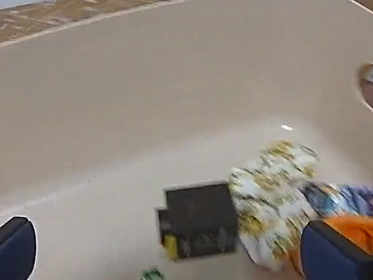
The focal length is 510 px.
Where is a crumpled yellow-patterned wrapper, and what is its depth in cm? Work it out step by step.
Location: (269, 199)
Edges: (234, 203), (310, 206)
Span in pixels = √((310 − 234)² + (206 − 203)²) = 76 px
True span ≈ 4.5 cm
Depth = focal length × true span ÷ span in pixels = 510 × 4.5 ÷ 76 = 30.2 cm
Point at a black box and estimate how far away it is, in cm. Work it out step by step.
Location: (197, 222)
Edges: (158, 227), (238, 216)
Span in pixels = √((238 − 158)² + (227 − 216)²) = 81 px
True span ≈ 4.5 cm
Depth = focal length × true span ÷ span in pixels = 510 × 4.5 ÷ 81 = 28.3 cm
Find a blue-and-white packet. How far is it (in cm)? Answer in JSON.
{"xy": [350, 202], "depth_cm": 28.6}
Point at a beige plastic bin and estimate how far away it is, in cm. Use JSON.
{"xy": [102, 83], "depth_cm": 30.9}
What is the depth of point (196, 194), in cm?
28.9
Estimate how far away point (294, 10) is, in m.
0.32
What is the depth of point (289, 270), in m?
0.27
